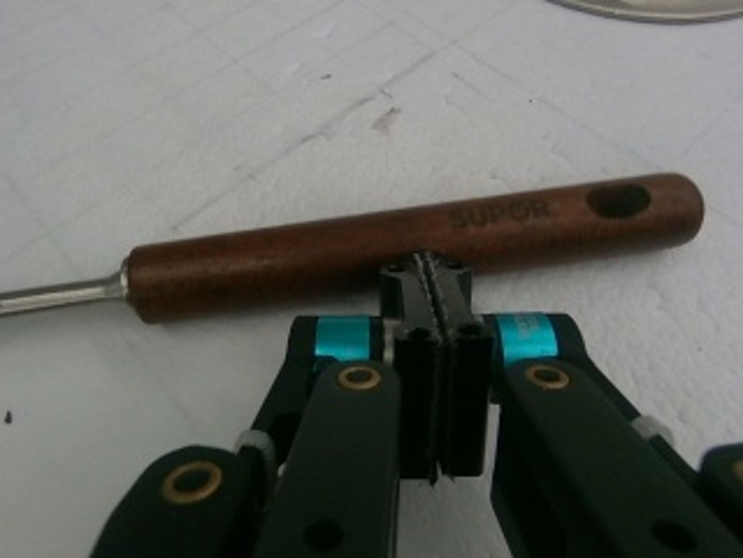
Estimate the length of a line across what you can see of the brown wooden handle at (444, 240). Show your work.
Real size ≈ 12.8 cm
Opposite edges: (129, 287), (703, 202)
Size in pixels = √((703 − 129)² + (287 − 202)²) = 580 px
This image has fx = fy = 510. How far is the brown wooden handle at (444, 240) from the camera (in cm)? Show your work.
Distance from the camera = focal length × real size ÷ size in pixels = 510 × 12.8 ÷ 580 = 11.3 cm
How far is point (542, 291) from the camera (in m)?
0.116
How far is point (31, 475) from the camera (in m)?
0.097
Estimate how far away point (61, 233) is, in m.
0.124
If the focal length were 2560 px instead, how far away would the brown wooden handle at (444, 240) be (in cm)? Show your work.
Distance from the camera = focal length × real size ÷ size in pixels = 2560 × 12.8 ÷ 580 = 56.5 cm
